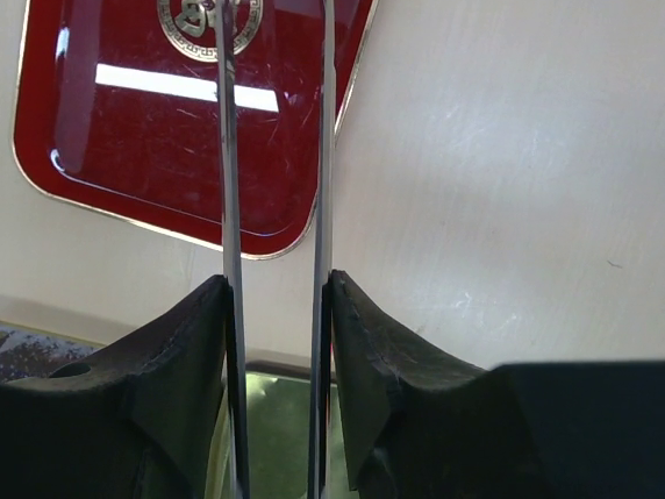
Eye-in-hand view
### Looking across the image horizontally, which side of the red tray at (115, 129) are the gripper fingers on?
right

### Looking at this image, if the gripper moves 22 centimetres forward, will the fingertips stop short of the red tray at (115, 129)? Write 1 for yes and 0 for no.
0

